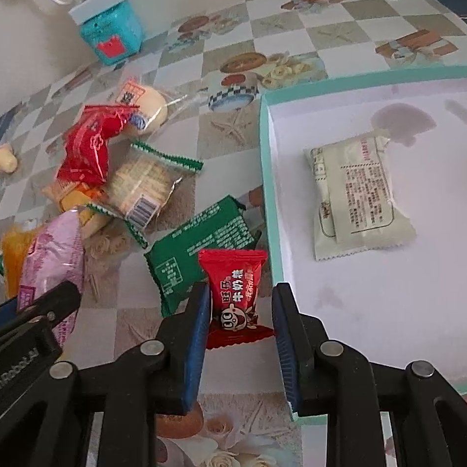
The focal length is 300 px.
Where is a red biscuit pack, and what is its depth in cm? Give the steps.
Pixel: (233, 271)
Edge pixels: (232, 249), (239, 343)
Span in the image = √((239 − 232)² + (343 − 249)²) = 94 px
True span ≈ 3.9 cm
Depth = focal length × true span ÷ span in the image = 300 × 3.9 ÷ 94 = 12.4 cm
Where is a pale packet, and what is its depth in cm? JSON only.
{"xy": [357, 215], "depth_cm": 17.6}
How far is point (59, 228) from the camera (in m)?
0.166
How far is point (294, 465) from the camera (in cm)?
12.9
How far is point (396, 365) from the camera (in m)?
0.141
